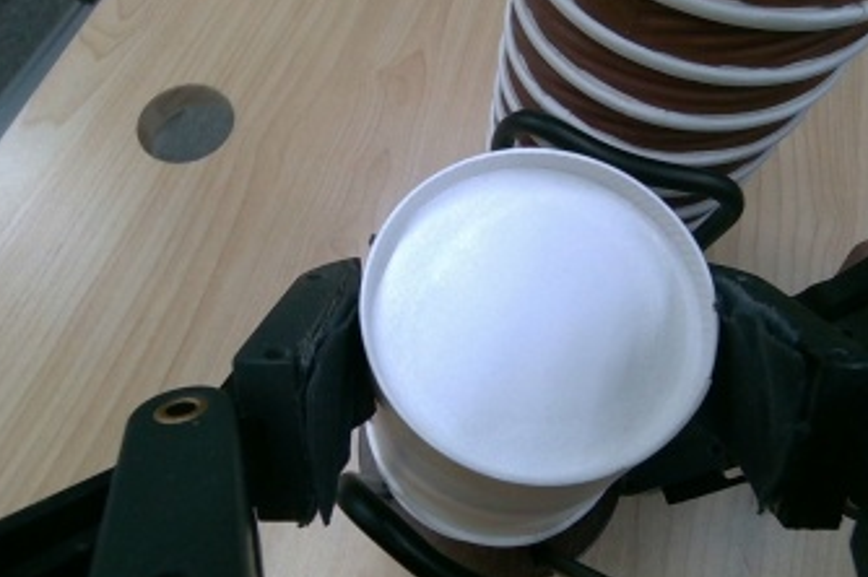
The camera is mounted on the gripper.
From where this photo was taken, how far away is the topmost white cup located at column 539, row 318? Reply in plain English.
Measured from the camera, the topmost white cup located at column 539, row 318 is 8.8 cm away.
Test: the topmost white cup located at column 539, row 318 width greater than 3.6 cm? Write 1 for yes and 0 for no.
1
